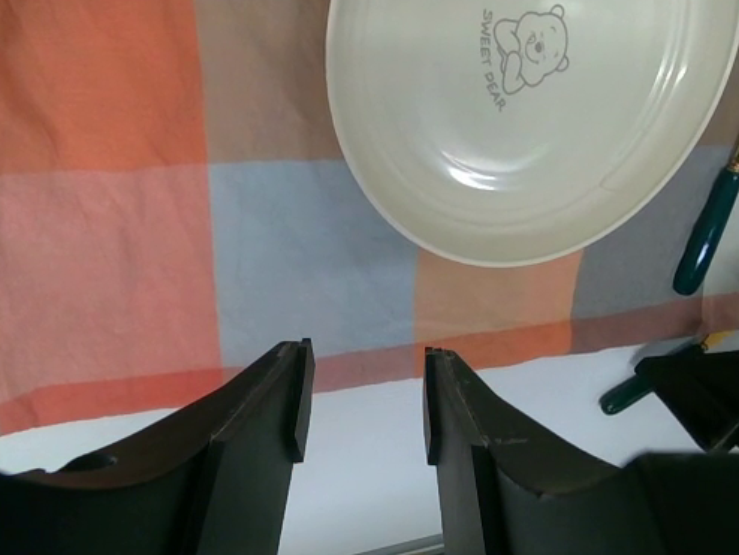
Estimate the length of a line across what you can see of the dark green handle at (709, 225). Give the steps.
Physical size ≈ 8.0 cm
Edges: (682, 293), (733, 170)
Size in pixels = √((733 − 682)² + (293 − 170)²) = 133 px
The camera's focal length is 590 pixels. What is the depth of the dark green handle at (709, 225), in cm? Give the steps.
Distance = focal length × physical size / size in pixels = 590 × 8.0 / 133 = 35.5 cm
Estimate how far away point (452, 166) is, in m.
0.28
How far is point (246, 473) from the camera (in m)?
0.10
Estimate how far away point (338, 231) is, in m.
0.28
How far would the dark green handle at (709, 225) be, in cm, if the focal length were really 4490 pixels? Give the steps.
Distance = focal length × physical size / size in pixels = 4490 × 8.0 / 133 = 270.1 cm
